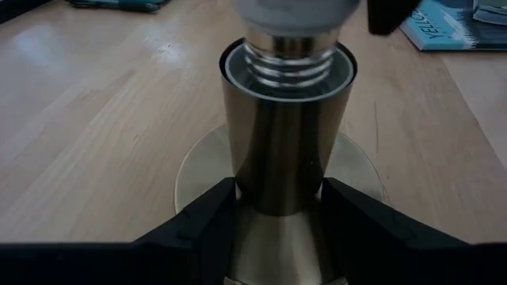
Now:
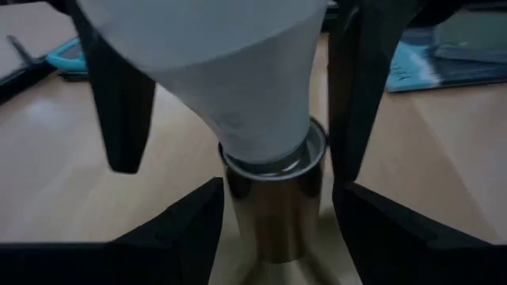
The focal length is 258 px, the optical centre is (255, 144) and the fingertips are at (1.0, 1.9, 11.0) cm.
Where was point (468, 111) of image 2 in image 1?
[500, 76]
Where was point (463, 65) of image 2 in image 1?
[502, 30]
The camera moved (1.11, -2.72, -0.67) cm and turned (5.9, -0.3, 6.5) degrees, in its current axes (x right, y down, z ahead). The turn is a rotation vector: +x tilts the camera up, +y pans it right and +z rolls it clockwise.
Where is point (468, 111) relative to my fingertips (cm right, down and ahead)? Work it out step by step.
Match in image 1: (500, 76)
Lens distortion: small
With the camera's turn undone = (500, 76) rotated by (-5.9, 0.3, -6.5) degrees = (488, 77)
Parallax in y = 77 - 111 = -34 px
Pixels from centre = 77 - 144 = -67 px
Depth = (focal length * move down - pixels from centre * move ahead) / parallax = (258 * (-2.72) - (-67) * (-0.67)) / (-34) = (-701.76 - 44.89) / (-34) = -746.65 / (-34) = 22.0 cm
Right of the camera ~ 18.5 cm
Down from the camera ~ -2.9 cm
From the fingertips = (right, down, depth) - fingertips = (18.5, -2.9, 22.0) - (1.0, 1.9, 11.0) = (17.5, -4.8, 11.0) cm
Would the fingertips close on that exact spot? no
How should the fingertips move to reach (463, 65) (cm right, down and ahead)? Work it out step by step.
Match in image 1: (502, 30)
Lens distortion: small
With the camera's turn undone = (502, 30) rotated by (-5.9, 0.3, -6.5) degrees = (481, 34)
Parallax in y = 34 - 65 = -31 px
Pixels from centre = 34 - 144 = -110 px
Depth = (focal length * move down - pixels from centre * move ahead) / parallax = (258 * (-2.72) - (-110) * (-0.67)) / (-31) = (-701.76 - 73.7) / (-31) = -775.46 / (-31) = 25.0 cm
Right of the camera ~ 20.5 cm
Down from the camera ~ -7.8 cm
From the fingertips = (right, down, depth) - fingertips = (20.5, -7.8, 25.0) - (1.0, 1.9, 11.0) = (19.5, -9.7, 14.0) cm
Would the fingertips close on that exact spot? no
